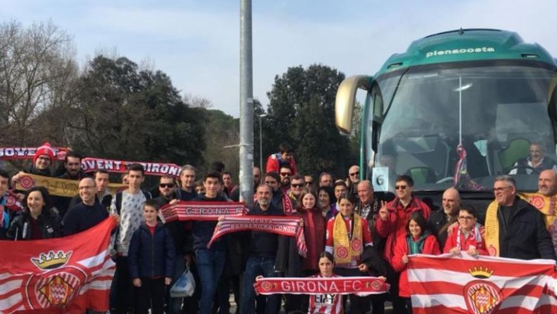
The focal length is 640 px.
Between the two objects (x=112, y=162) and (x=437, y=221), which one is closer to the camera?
(x=437, y=221)

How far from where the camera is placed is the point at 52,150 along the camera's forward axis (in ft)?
33.6

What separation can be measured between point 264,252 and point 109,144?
116 ft

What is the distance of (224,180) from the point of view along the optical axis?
1030 centimetres

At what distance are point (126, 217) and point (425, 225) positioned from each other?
351 cm

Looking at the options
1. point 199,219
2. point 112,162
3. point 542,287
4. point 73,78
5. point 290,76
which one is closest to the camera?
point 542,287

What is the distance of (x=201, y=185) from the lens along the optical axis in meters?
8.89

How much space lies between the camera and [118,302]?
7.80 metres

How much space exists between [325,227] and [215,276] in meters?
1.49

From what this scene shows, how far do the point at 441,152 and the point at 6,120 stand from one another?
2645cm

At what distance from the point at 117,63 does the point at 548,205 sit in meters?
43.3

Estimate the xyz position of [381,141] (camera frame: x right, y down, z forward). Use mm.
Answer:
(1491, -228, 9195)

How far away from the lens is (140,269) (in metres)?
7.46

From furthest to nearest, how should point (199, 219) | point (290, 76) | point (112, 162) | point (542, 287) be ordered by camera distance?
point (290, 76)
point (112, 162)
point (199, 219)
point (542, 287)

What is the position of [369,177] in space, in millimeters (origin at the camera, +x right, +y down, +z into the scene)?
(1317, 301, 9195)

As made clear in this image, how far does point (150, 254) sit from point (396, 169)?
3606 mm

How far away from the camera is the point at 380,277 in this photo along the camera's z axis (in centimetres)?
715

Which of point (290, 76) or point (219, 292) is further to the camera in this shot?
point (290, 76)

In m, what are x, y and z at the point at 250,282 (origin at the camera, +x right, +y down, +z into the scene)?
(-0.33, 1.52, 7.73)

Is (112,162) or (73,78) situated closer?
(112,162)

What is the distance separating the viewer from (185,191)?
27.1 ft

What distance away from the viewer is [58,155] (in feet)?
34.1

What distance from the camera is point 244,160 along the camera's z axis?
743 cm
